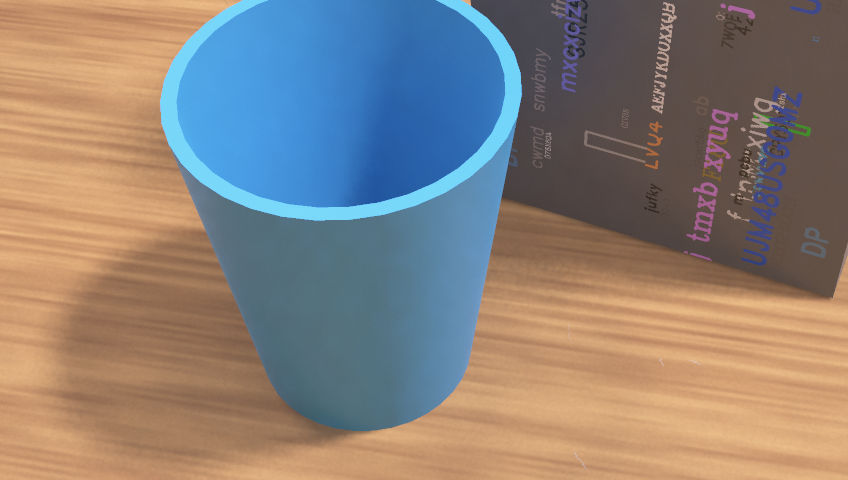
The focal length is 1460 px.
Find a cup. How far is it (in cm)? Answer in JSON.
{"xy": [348, 138], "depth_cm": 31.2}
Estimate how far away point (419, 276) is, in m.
0.266
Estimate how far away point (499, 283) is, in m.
0.335
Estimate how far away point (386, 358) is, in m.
0.285
